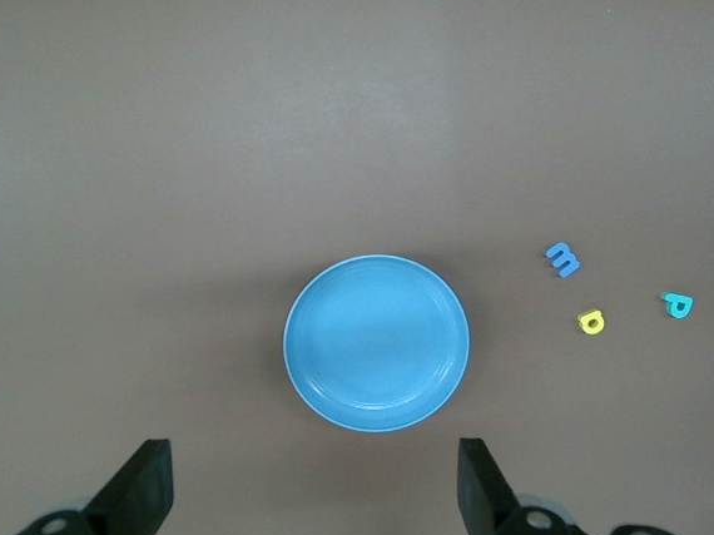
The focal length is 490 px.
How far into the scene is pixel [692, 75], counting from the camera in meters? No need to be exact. It's 0.50 metres away.
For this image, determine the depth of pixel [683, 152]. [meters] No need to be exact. Roughly 0.52 metres.
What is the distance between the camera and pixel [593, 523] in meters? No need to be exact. Looks like 0.59 metres.
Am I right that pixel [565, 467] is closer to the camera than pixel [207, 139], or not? nope
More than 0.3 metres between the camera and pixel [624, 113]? yep
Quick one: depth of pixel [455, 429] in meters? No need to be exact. I'd estimate 0.56 metres.
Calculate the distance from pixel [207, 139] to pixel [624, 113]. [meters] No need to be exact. 0.43 metres or so.
